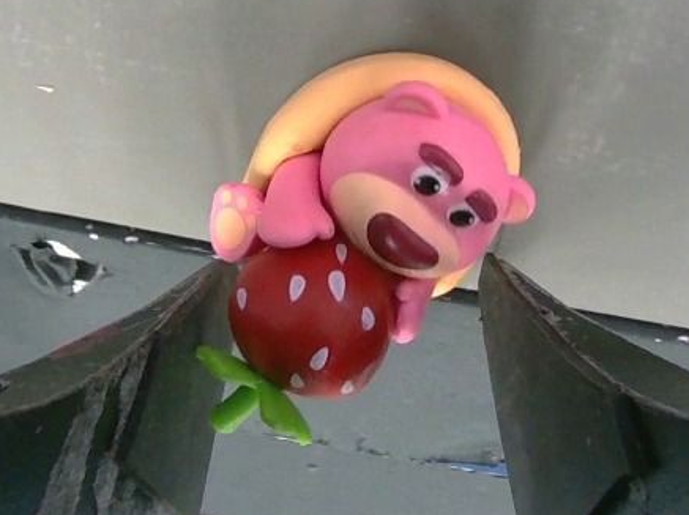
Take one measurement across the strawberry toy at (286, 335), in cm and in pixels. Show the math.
Real size ≈ 3.1 cm
Opposite edges: (229, 305), (369, 380)
Size in the image = √((369 − 229)² + (380 − 305)²) = 159 px
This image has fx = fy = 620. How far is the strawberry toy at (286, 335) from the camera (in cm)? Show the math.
Distance = focal length × real size ÷ size in the image = 620 × 3.1 ÷ 159 = 12.1 cm
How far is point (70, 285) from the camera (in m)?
0.17
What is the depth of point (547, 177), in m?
0.14
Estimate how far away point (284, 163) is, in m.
0.12
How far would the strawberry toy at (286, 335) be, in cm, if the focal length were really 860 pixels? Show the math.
Distance = focal length × real size ÷ size in the image = 860 × 3.1 ÷ 159 = 16.8 cm
